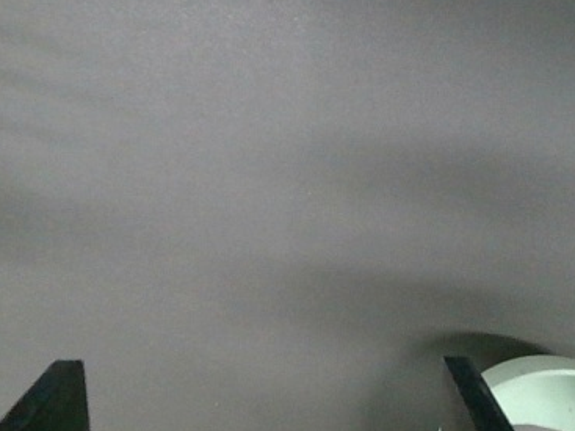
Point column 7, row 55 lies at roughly 355 mm from the camera.
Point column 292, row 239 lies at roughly 369 mm from the camera.
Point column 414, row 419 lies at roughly 393 mm from the camera.
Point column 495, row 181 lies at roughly 348 mm from the camera.
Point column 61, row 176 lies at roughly 372 mm from the camera.
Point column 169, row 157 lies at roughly 363 mm from the camera.
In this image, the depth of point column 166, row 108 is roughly 355 mm.
